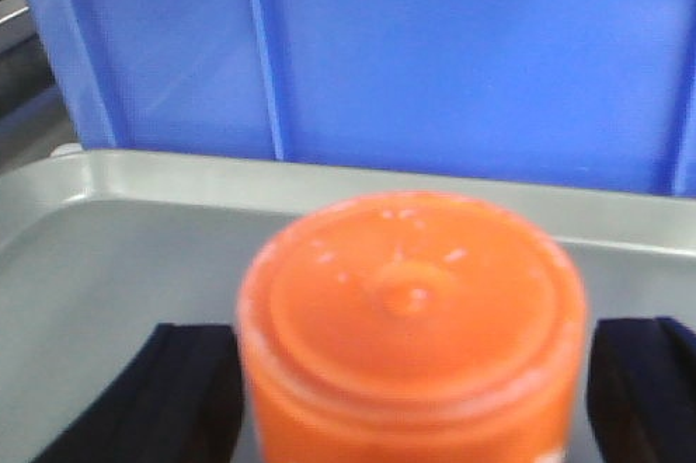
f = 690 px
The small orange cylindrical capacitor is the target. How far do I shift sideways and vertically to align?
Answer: 1 mm right and 21 mm up
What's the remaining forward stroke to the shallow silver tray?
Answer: 126 mm
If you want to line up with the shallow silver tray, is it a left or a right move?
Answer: left
